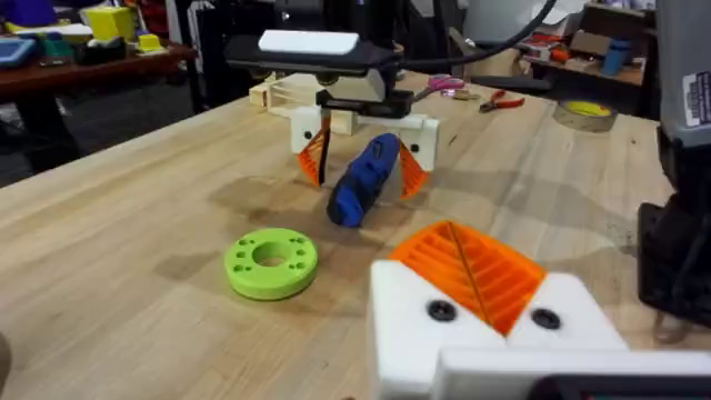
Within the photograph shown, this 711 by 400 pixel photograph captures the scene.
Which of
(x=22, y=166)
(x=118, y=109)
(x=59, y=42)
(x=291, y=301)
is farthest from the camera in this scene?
(x=118, y=109)

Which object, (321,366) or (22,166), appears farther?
(22,166)

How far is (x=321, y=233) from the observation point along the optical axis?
1.495 ft

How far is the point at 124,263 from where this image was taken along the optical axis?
402mm

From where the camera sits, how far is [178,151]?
0.61 metres

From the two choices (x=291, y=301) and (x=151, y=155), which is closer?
(x=291, y=301)

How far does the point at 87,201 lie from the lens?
489mm

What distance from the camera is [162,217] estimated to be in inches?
18.44

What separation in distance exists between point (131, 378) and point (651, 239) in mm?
517

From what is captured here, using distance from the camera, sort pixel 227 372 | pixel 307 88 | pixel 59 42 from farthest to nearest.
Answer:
pixel 59 42 > pixel 307 88 > pixel 227 372

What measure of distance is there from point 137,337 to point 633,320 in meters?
0.44

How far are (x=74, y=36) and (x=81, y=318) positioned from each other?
1.46 metres

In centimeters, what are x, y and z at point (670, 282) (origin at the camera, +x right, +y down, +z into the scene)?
(31.3, 7.7, 39.7)

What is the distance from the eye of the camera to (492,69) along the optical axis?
172.1 cm

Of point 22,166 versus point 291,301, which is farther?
point 22,166

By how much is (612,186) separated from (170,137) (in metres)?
0.67

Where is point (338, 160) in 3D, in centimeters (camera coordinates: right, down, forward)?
(-2.1, -6.6, 60.7)

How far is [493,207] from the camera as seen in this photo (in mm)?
518

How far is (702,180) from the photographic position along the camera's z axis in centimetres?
34.7

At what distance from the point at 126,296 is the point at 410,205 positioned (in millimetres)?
326

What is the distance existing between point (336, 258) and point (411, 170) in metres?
0.13

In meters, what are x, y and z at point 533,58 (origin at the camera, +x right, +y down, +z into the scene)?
(0.926, -0.744, 2.064)

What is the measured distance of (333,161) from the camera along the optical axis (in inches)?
23.75
